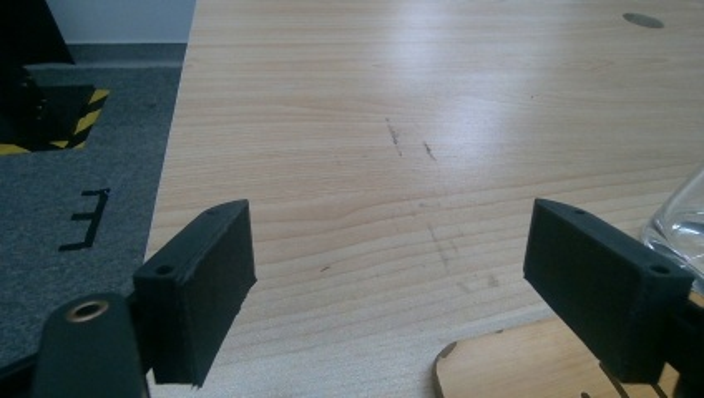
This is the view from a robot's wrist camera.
Judging by eye, the point at column 112, row 148 is 109.2 centimetres from the camera.
distance from the point at column 117, row 176 to the point at column 442, row 334 is roughly 112.0 centimetres
In this image, the depth of the point at column 641, row 226 is roughly 21.4 centimetres.
Looking at the point at column 132, row 312 and the point at column 123, row 111, the camera sits closer to the point at column 132, row 312.
Relative to the camera, the point at column 228, row 271 sits at a depth of 8.0 centimetres.
The depth of the point at column 117, row 176 is 101.6 centimetres.
